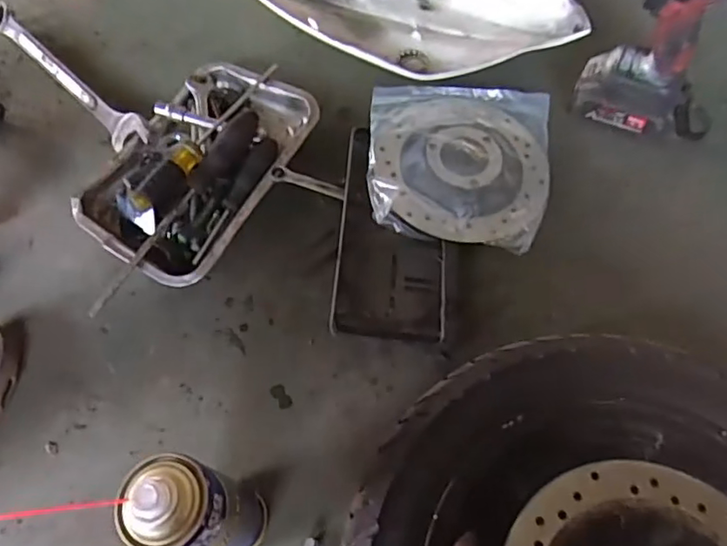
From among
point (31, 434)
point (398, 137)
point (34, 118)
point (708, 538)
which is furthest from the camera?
point (34, 118)

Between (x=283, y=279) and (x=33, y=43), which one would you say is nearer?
(x=283, y=279)

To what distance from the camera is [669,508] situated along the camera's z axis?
0.45m

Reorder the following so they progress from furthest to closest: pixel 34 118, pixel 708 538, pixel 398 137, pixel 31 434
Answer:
pixel 34 118 → pixel 398 137 → pixel 31 434 → pixel 708 538

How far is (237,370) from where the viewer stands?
24.71 inches

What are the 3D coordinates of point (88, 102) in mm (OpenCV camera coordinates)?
(-376, -233, 773)

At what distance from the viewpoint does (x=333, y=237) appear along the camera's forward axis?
2.201ft

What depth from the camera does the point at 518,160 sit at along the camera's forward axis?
27.99 inches

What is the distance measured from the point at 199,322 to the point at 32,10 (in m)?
0.61

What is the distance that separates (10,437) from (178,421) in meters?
0.18

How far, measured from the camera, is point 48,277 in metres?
0.68

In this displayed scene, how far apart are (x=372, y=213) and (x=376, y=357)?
0.526ft

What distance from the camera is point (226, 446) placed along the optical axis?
1.932 feet

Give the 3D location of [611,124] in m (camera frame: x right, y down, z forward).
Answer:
(0.307, -0.183, 0.716)

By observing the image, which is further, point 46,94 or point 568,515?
point 46,94

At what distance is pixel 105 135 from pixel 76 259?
18.0 cm

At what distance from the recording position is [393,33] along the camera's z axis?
0.81 meters

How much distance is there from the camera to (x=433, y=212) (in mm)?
665

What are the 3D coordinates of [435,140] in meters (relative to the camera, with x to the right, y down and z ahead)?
(0.087, -0.161, 0.698)

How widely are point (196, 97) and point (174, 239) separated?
0.22 m

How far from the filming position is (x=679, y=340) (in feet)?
2.36

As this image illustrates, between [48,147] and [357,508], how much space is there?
0.63 meters

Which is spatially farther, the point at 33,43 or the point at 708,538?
the point at 33,43
